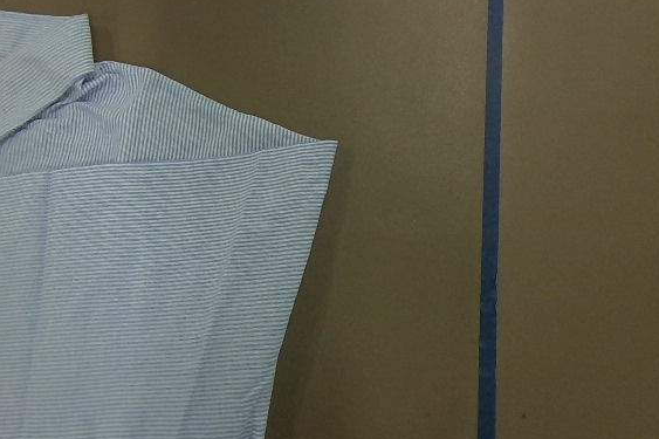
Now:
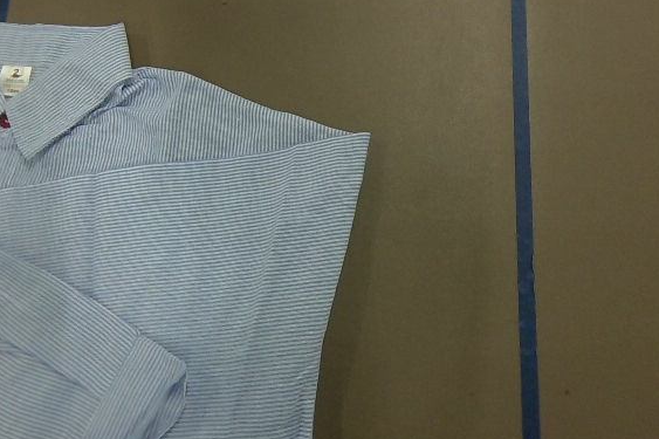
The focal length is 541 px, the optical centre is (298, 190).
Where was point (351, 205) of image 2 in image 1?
[314, 215]
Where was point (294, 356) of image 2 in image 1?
[248, 370]
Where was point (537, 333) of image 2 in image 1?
[498, 355]
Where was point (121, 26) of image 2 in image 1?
[84, 17]
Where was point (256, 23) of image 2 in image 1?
[226, 21]
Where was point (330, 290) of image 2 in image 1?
[288, 303]
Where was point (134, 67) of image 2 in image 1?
[96, 60]
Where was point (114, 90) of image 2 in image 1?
[73, 84]
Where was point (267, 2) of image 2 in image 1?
[238, 0]
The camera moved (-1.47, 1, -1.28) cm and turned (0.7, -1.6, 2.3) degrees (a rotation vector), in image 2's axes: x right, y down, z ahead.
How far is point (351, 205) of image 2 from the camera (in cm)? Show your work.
Same point in image 1: (314, 215)
Lens distortion: small
Corrected for the turn = (314, 215) rotated by (-0.7, 1.6, -2.3) degrees = (330, 221)
Parallax in x = 330 - 351 = -21 px
Pixels from centre = 330 - 298 = 32 px
Depth = (focal length * move right - pixels from centre * move ahead) / parallax = (541 * (-1.47) - 32 * (-1.28)) / (-21) = (-795.27 - (-40.96)) / (-21) = -754.31 / (-21) = 35.9 cm
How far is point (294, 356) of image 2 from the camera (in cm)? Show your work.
Same point in image 1: (248, 370)
Lens distortion: small
Corrected for the turn = (248, 370) rotated by (-0.7, 1.6, -2.3) degrees = (270, 379)
Parallax in x = 270 - 294 = -24 px
Pixels from centre = 270 - 298 = -28 px
Depth = (focal length * move right - pixels from centre * move ahead) / parallax = (541 * (-1.47) - (-28) * (-1.28)) / (-24) = (-795.27 - 35.84) / (-24) = -831.11 / (-24) = 34.6 cm
